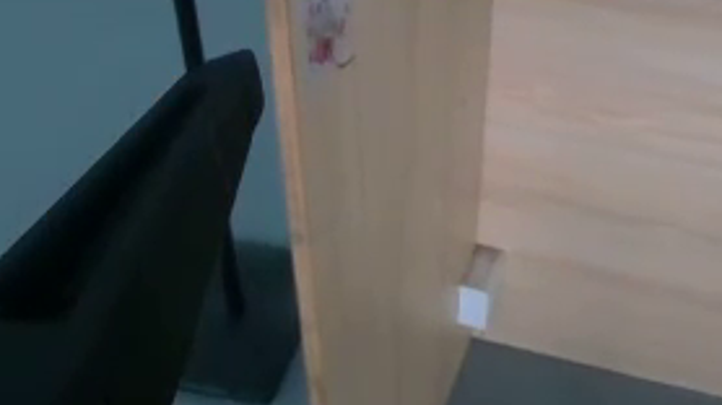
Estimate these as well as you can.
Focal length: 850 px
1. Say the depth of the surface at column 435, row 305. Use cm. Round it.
105
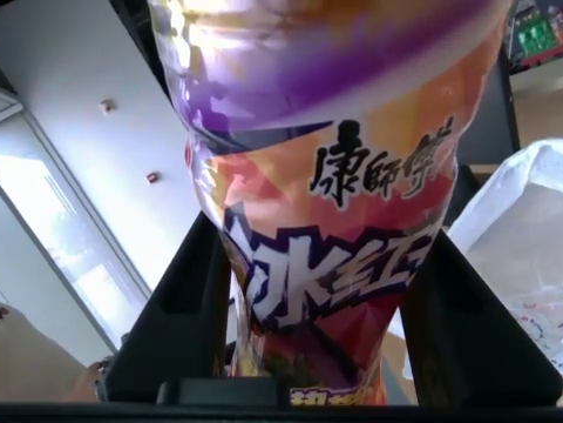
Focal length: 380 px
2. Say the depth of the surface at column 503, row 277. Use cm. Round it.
49
